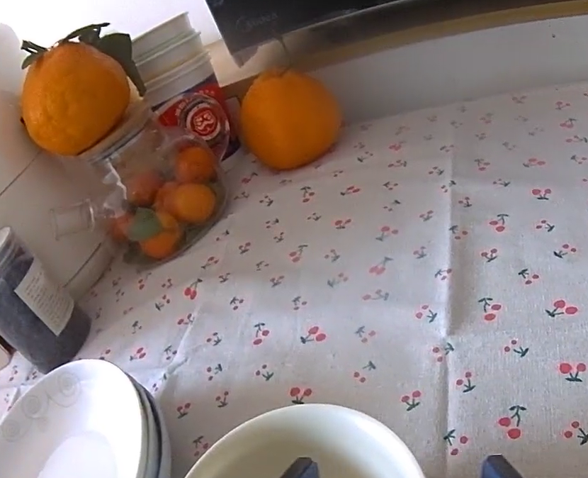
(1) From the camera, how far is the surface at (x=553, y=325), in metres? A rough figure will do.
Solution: 0.26 m.
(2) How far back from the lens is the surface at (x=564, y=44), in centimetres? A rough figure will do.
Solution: 45 cm.
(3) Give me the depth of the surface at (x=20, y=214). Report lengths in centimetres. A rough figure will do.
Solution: 45 cm.
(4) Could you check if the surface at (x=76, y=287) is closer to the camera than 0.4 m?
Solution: No.
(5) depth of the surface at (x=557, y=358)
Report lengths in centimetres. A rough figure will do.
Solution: 24 cm.
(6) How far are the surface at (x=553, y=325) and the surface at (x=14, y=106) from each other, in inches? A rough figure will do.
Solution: 19 in.
